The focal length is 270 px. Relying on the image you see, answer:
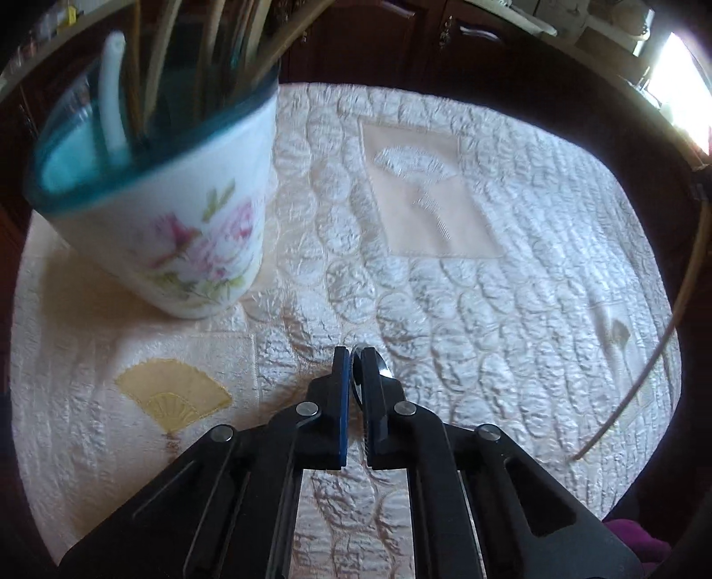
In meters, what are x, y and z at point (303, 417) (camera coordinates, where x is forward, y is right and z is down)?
(0.077, -0.015, 0.038)

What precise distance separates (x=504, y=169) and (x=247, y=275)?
0.27 m

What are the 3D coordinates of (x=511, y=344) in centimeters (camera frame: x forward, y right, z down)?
(16.6, 11.1, 3.6)

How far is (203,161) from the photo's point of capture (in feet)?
0.21

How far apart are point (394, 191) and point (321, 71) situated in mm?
620

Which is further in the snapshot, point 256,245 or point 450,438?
point 256,245

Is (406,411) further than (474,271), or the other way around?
(474,271)

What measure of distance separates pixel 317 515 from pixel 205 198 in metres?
0.15

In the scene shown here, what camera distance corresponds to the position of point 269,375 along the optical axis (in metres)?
0.14

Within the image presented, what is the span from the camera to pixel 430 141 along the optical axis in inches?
8.80

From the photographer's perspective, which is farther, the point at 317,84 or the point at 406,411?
the point at 317,84

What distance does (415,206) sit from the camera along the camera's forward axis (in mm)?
208

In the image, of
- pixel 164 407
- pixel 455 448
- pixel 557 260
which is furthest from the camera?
pixel 557 260

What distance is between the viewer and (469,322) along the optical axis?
168 millimetres

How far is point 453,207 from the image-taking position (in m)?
0.22

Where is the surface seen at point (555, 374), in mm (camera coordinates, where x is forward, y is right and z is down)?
(158, 153, 62)

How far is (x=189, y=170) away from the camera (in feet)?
0.20

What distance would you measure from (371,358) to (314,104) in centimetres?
21.0

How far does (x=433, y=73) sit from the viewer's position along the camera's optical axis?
2.004 feet

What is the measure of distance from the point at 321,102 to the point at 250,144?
0.17 meters

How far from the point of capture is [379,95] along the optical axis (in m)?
0.21

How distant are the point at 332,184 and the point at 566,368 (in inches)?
9.35

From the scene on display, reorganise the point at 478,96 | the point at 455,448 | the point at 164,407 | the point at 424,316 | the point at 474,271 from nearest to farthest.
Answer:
the point at 455,448, the point at 164,407, the point at 424,316, the point at 474,271, the point at 478,96
